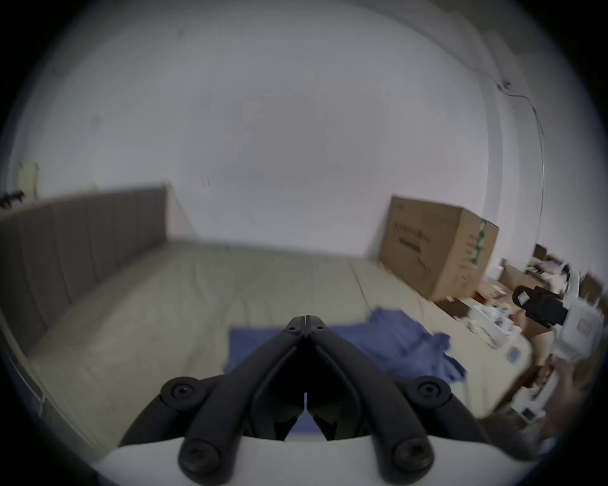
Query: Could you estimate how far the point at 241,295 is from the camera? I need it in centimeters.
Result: About 56.6 centimeters.
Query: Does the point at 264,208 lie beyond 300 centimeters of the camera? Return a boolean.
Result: False
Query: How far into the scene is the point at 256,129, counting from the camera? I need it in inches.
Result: About 36.1 inches.
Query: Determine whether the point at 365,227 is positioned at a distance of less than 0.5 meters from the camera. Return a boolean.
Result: False
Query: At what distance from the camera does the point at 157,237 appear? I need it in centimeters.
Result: About 82.8 centimeters.
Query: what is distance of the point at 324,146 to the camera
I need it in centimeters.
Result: About 100.8 centimeters.
